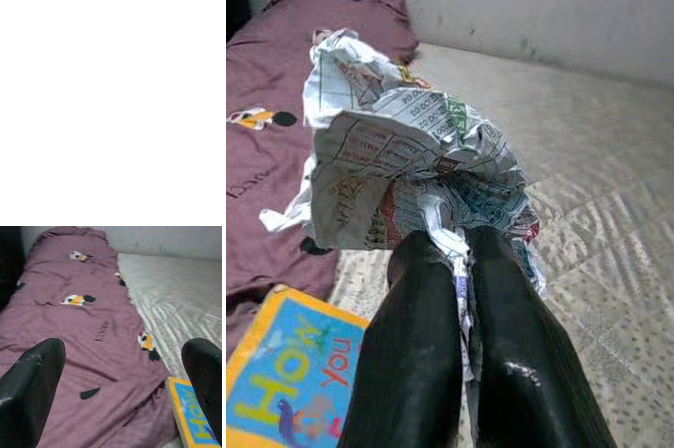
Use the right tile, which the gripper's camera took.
far object the spot at pixel <492, 130> vs the book at <278, 383> ... book at <278, 383>
camera depth of the spot at pixel <365, 209> (cm) ... 11
distant one of the spot at pixel <227, 362>, the spot at pixel <552, 287> ... spot at pixel <552, 287>
the spot at pixel <552, 287>–the book at <278, 383> distance (cm) ... 38
estimated 3D distance, the spot at pixel <586, 183> to the spot at pixel <365, 209> (cm) ... 74
the spot at pixel <348, 22> range from camera (cm) ... 108
